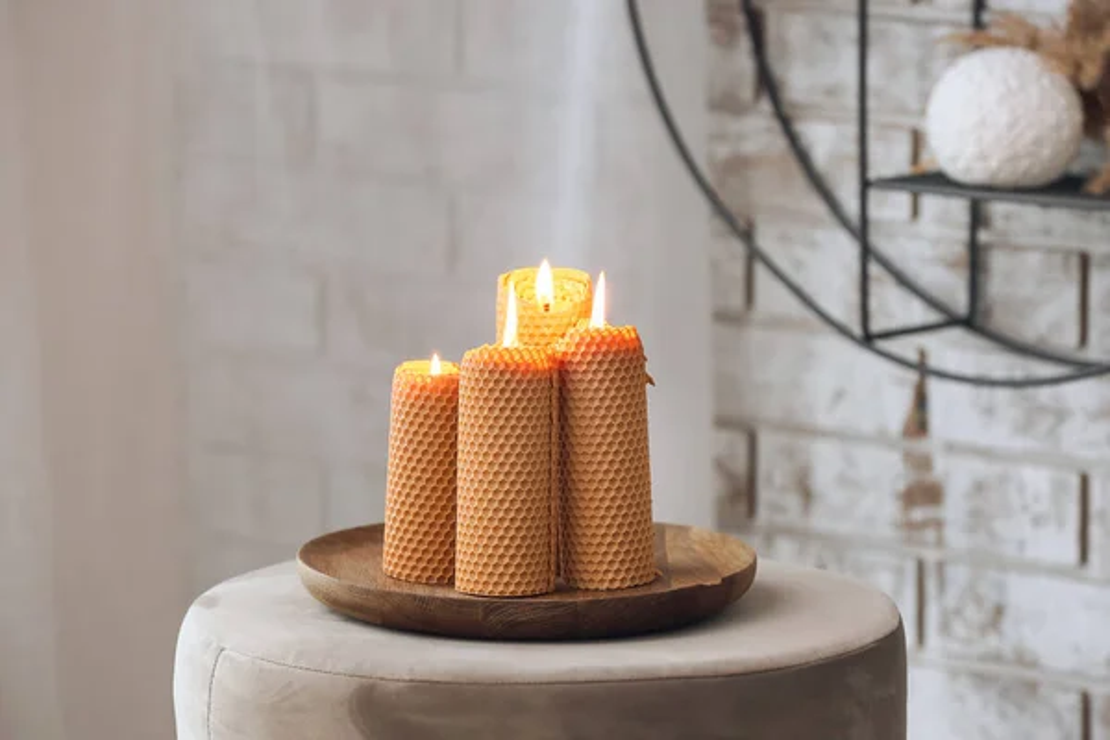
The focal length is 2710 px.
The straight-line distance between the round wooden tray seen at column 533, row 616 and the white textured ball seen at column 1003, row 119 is 2 ft.
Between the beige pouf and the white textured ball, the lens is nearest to the beige pouf.
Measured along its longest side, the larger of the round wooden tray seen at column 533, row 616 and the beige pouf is the beige pouf.
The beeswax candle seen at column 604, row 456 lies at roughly 5 ft from the camera.
